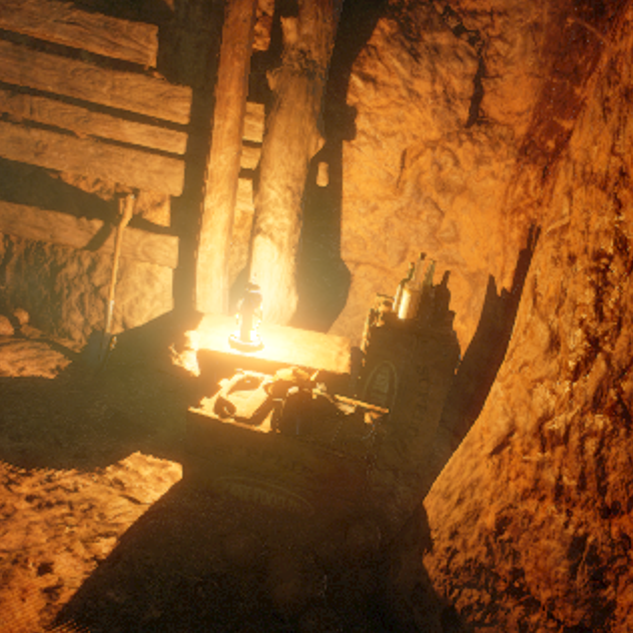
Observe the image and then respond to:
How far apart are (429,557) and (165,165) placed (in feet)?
10.7

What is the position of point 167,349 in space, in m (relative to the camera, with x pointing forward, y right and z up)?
(4.23, -0.91, -0.24)

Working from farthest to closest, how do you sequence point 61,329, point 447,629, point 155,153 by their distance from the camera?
1. point 61,329
2. point 155,153
3. point 447,629

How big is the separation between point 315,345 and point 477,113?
6.81 ft

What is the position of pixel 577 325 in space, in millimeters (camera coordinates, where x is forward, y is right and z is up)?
(2457, 1052, -39)

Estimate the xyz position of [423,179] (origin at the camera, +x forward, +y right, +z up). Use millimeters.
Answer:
(5047, 857, 1033)

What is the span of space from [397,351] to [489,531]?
61.4 inches

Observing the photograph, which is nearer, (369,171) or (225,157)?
(225,157)

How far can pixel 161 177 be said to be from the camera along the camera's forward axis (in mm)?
4858

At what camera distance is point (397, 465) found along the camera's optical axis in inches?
172

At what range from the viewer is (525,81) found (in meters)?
4.48

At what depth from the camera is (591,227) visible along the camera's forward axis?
2.47 m

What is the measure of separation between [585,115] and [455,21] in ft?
7.52

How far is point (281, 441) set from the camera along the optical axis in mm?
3618

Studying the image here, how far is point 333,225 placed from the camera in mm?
5477

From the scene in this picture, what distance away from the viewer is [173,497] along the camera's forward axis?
3722mm

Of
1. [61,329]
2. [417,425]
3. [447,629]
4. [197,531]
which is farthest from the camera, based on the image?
[61,329]

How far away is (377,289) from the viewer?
5.79 m

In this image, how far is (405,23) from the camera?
4.75m

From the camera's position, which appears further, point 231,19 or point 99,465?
point 231,19

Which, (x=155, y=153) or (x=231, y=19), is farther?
(x=155, y=153)

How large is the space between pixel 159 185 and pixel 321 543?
2.78m

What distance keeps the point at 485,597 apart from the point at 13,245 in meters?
4.64
